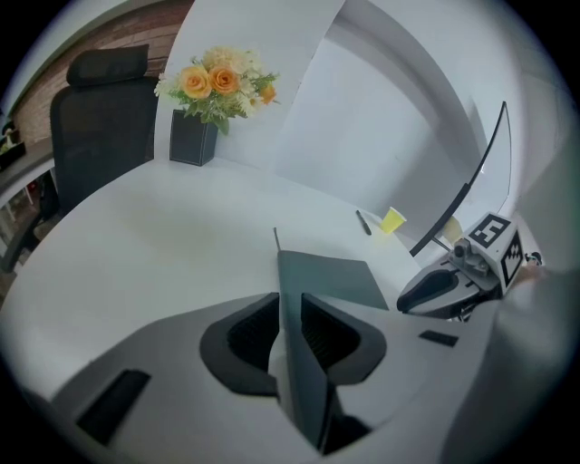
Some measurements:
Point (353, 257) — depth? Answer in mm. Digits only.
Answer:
235
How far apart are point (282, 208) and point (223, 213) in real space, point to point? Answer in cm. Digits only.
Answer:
11.5
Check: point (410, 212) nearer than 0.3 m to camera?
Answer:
No
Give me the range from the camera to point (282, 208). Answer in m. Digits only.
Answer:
0.268
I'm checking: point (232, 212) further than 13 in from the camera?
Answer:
No
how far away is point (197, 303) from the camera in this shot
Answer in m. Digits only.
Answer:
0.096
